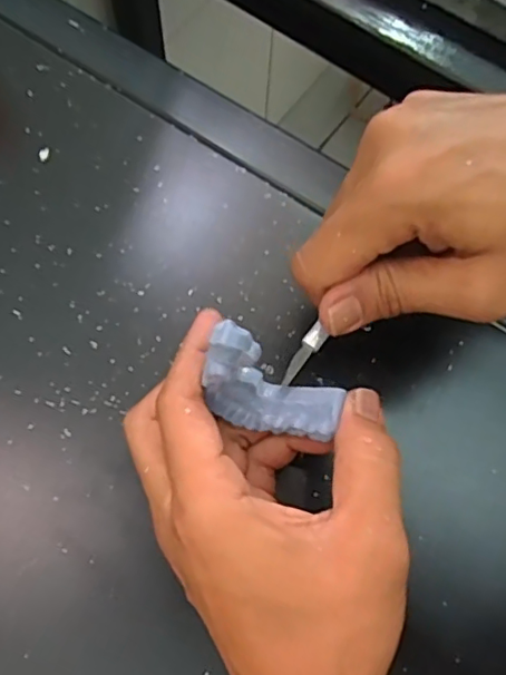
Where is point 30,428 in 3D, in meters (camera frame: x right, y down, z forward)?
(-0.109, 0.045, 0.300)

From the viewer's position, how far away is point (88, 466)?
0.296m

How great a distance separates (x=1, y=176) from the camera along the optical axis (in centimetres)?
35.1

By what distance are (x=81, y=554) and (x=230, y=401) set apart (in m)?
0.102

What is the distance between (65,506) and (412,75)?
0.274m

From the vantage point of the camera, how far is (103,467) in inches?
11.69

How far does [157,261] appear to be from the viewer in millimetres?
335

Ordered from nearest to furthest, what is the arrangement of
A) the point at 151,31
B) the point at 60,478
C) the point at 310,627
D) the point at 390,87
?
1. the point at 310,627
2. the point at 60,478
3. the point at 390,87
4. the point at 151,31

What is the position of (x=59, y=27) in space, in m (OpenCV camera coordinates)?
(-0.118, -0.186, 0.386)

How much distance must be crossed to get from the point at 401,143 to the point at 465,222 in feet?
0.122

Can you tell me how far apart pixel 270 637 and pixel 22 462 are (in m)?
0.149

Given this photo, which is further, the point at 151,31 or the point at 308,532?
the point at 151,31

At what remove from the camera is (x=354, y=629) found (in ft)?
0.676

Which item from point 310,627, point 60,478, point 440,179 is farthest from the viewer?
point 60,478

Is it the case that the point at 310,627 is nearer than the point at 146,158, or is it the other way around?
the point at 310,627

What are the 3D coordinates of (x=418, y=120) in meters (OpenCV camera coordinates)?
(0.062, -0.081, 0.248)

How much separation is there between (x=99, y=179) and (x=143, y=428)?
0.531ft

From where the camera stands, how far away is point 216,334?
235 millimetres

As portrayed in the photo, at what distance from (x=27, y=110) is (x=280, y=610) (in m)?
0.308

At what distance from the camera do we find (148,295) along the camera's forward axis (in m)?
0.328

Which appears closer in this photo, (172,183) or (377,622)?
(377,622)

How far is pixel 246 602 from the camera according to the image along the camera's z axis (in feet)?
0.699

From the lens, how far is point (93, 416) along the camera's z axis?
304 mm
